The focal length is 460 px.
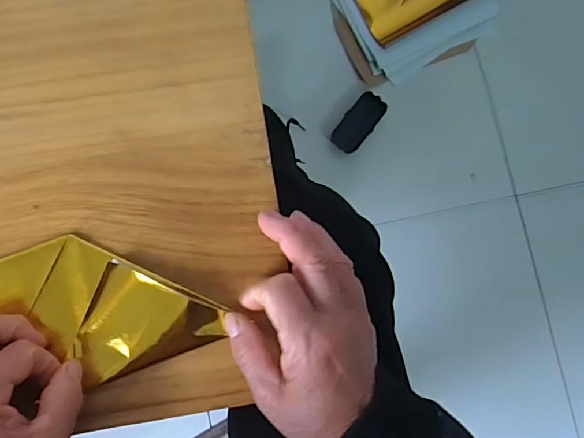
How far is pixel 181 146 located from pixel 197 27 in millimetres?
86

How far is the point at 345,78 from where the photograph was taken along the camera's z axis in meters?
0.798

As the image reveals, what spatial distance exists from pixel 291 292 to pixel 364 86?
60.9 cm

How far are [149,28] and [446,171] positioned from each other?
665 millimetres

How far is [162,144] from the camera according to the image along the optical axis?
30.1cm

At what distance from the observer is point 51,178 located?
28.5cm

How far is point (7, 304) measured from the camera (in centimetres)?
27.2

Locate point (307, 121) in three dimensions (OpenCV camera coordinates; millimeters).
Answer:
(22, -167, 788)

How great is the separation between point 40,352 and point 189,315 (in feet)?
0.306

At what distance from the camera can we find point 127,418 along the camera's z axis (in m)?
0.282

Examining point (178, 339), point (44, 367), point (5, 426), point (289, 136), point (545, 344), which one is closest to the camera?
point (5, 426)

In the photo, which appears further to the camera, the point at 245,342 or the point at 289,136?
the point at 289,136

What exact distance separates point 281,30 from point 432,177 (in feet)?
1.232

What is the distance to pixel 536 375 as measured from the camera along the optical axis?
36.09 inches

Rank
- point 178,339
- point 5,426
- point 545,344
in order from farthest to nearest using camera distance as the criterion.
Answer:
point 545,344, point 178,339, point 5,426

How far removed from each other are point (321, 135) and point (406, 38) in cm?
22.4

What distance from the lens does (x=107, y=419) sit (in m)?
0.277

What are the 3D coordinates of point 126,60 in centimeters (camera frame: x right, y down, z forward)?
(-11.5, -10.9, 30.0)

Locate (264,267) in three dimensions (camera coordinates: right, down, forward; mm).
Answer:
(-20, 32, 303)

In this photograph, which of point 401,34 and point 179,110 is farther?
point 401,34

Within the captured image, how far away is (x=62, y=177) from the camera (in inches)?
11.26

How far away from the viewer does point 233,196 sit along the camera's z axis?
0.305 m

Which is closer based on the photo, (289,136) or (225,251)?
(225,251)
